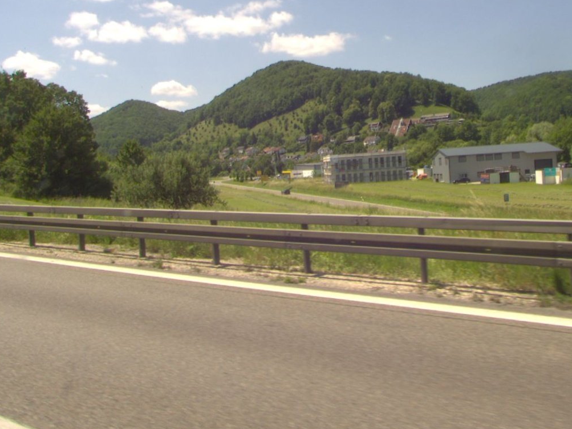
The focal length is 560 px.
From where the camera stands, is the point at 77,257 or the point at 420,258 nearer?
the point at 420,258

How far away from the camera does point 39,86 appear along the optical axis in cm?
7836

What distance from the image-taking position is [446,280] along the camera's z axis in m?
8.33

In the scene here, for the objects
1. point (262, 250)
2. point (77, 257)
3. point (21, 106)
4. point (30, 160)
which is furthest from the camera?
point (21, 106)

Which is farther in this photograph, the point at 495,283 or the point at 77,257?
the point at 77,257

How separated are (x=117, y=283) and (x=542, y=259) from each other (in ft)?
19.8

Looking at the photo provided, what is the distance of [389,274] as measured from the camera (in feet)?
29.7

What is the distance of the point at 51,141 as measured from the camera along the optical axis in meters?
60.2

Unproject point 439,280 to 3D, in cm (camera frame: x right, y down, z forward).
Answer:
(232, 95, 845)

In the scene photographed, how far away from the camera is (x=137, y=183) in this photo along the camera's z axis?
181ft

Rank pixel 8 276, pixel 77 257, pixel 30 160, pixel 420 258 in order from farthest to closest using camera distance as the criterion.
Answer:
1. pixel 30 160
2. pixel 77 257
3. pixel 8 276
4. pixel 420 258

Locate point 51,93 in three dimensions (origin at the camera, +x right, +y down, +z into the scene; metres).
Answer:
(-31.83, -15.89, 75.93)

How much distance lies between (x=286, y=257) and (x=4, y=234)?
30.3 ft

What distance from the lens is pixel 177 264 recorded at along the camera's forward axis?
10.5 metres

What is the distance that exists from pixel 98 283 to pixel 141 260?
2316 mm

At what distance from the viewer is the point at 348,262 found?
32.1ft

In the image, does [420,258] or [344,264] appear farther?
[344,264]

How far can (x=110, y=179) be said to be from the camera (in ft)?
206

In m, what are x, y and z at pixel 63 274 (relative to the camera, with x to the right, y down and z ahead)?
(-3.74, 0.96, 9.58)

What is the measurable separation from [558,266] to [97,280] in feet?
21.7

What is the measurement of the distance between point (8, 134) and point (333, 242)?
66212 mm

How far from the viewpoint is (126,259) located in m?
11.2

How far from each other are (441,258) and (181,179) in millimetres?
50166
